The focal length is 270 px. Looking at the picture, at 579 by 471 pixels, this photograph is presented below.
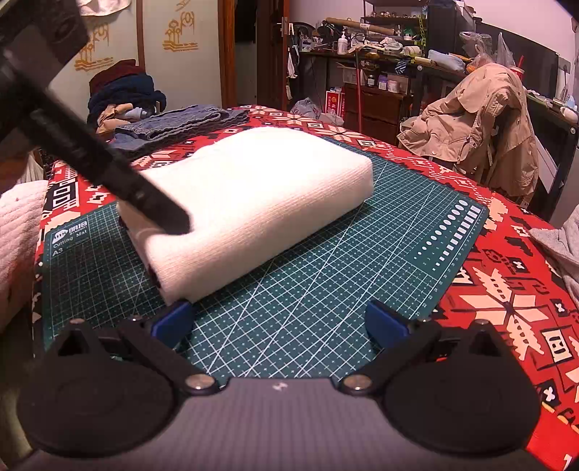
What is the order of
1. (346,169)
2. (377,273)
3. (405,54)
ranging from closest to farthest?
1. (377,273)
2. (346,169)
3. (405,54)

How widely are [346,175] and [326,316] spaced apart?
0.118 m

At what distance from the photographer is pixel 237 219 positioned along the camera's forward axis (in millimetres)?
161

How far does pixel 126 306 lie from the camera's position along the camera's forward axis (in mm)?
159

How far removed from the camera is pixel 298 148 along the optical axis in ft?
0.784

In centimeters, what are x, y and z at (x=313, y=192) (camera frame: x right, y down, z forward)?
(2.5, -3.3, 19.2)

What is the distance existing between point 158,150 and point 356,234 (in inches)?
14.04

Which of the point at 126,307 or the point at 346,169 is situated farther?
the point at 346,169

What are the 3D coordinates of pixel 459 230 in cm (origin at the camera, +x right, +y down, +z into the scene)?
(18.6, -0.7, 23.2)

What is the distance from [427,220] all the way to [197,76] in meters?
1.959

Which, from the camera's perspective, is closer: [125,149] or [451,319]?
[451,319]

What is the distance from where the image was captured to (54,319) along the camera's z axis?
0.141m

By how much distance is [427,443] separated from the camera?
3.3cm

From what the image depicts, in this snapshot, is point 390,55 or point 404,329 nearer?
point 404,329

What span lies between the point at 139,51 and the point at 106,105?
47.7 centimetres

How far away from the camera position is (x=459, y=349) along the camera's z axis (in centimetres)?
6.3

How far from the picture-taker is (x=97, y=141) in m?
0.100

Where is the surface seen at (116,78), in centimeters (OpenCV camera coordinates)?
(-95.3, -94.0, 115.4)

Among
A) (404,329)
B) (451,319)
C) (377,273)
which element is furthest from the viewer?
(377,273)

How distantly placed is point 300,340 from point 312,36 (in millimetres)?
2552

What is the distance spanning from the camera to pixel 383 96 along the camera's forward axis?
4.973 ft

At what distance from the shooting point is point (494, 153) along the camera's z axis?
2.279 ft

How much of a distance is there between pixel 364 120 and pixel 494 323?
72.82 inches
